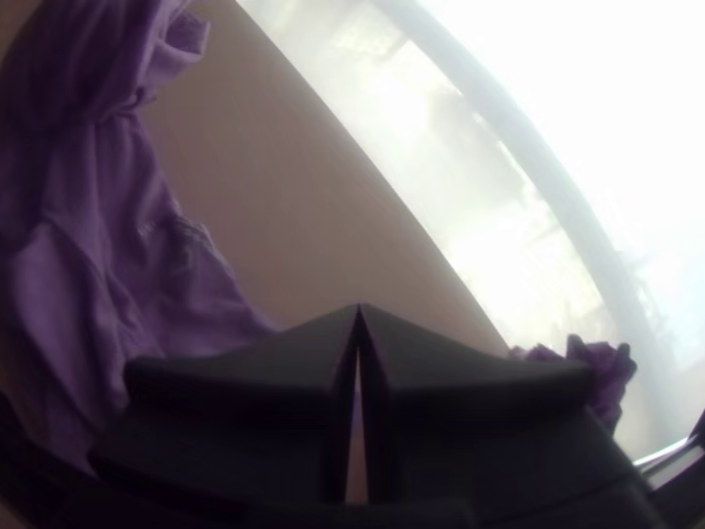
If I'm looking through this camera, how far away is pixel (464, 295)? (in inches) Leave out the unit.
17

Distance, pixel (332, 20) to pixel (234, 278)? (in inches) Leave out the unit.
23

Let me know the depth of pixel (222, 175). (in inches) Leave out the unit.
11

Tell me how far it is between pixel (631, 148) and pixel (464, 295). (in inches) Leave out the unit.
14

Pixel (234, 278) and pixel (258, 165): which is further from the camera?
pixel (258, 165)

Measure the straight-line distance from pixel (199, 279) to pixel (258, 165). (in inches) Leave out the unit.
6

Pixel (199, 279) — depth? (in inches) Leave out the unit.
8

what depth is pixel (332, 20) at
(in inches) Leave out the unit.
21

